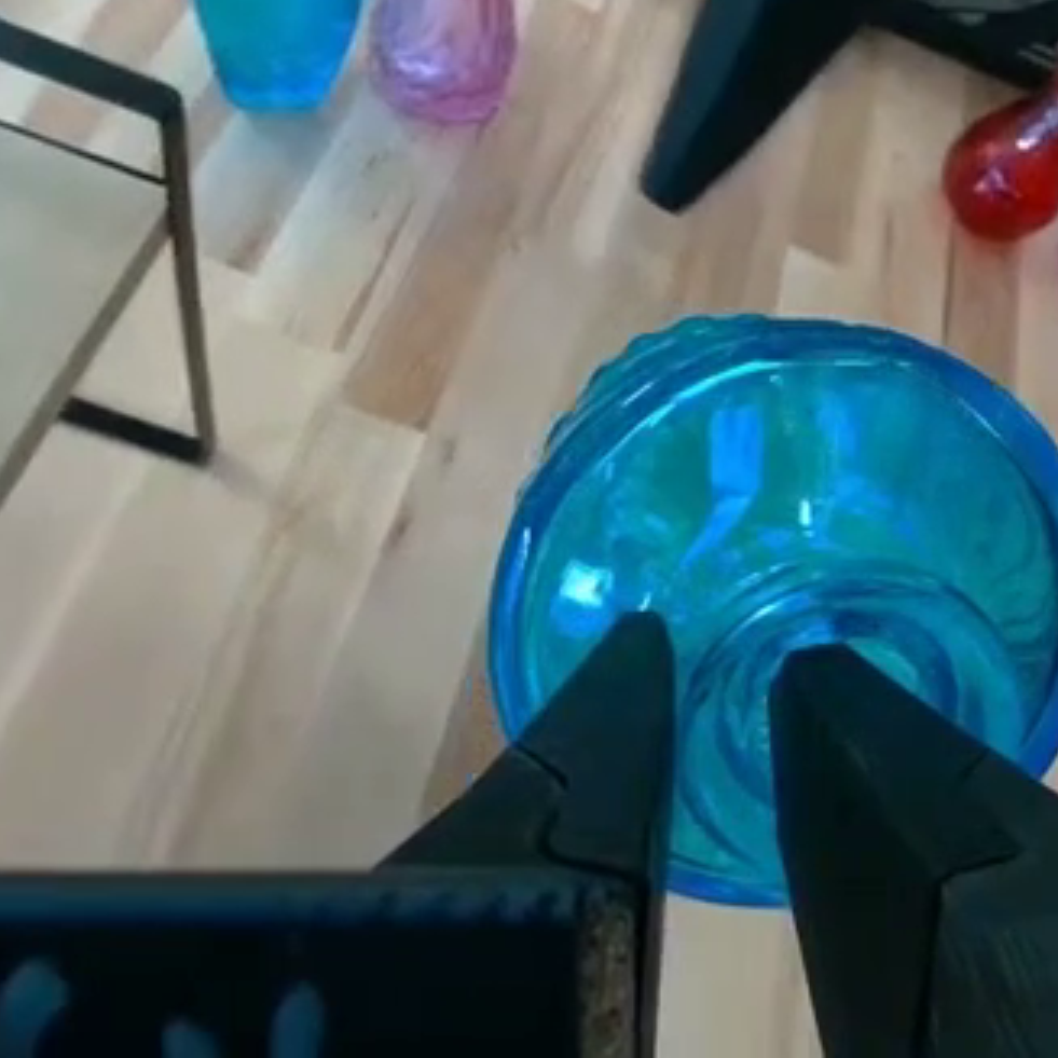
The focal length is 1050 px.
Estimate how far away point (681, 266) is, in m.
0.507
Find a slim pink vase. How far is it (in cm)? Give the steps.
Position in the image: (444, 37)
Endpoints: (376, 8), (512, 8)
Apparent span = 512 - 376 = 136 px
Real span ≈ 6.1 cm
Depth = focal length · real span / apparent span = 1050 · 6.1 / 136 = 47.1 cm
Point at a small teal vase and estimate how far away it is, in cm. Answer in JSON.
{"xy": [797, 490], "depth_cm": 10.9}
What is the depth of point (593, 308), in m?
0.480
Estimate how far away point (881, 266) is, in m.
0.546
